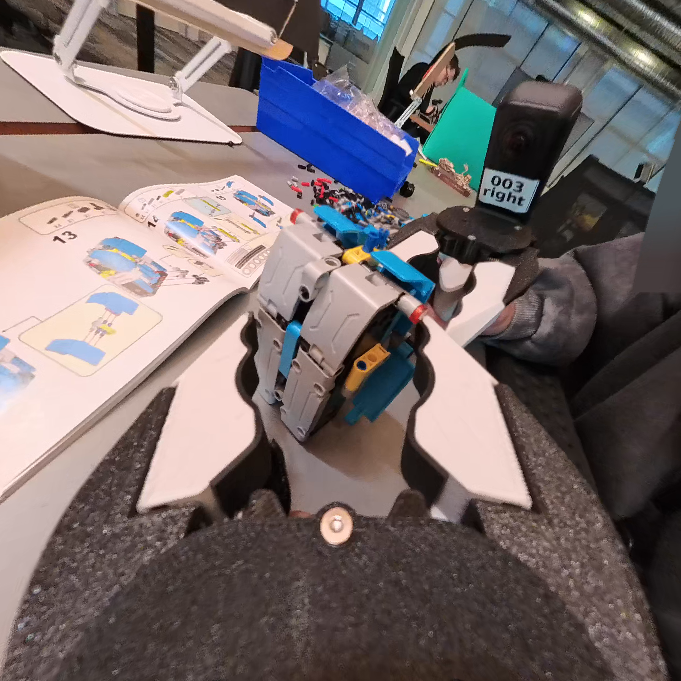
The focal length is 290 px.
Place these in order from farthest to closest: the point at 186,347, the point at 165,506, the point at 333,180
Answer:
the point at 333,180 > the point at 186,347 > the point at 165,506

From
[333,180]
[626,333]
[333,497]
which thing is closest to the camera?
[333,497]

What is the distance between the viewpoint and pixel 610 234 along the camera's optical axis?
1134 mm

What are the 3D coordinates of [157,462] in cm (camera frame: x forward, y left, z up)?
(6.6, 4.2, -2.8)

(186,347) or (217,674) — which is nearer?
(217,674)

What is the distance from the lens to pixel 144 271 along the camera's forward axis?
0.627 feet

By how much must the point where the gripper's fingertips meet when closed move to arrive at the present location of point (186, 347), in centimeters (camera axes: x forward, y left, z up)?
(3.8, 10.2, -1.9)

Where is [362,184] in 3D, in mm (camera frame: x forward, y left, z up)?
(527, -41, 288)

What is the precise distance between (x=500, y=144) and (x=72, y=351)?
290 millimetres

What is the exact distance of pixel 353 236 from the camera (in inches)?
5.11

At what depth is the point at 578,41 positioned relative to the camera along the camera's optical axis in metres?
4.552

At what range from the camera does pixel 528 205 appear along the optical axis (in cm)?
21.8

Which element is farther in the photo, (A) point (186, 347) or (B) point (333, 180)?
(B) point (333, 180)

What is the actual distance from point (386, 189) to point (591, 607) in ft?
1.870

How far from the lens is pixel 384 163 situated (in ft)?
1.610

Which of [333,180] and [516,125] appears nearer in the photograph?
[516,125]

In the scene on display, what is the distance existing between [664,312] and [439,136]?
130.1cm

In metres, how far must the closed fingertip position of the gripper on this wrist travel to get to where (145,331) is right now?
0.119

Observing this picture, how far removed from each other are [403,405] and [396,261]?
0.151 metres

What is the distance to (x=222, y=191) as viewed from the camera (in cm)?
32.9

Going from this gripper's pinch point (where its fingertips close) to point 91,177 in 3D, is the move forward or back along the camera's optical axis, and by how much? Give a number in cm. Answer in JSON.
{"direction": "forward", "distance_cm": 10.3}

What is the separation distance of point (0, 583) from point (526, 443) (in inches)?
7.06

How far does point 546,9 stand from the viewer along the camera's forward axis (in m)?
4.533

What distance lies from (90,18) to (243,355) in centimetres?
41.9

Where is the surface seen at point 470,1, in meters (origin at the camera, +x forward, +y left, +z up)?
(4.929, -2.236, 5.840)

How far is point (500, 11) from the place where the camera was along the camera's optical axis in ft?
15.714

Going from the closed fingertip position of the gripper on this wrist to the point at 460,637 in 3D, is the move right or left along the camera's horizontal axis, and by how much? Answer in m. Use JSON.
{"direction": "right", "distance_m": 0.017}
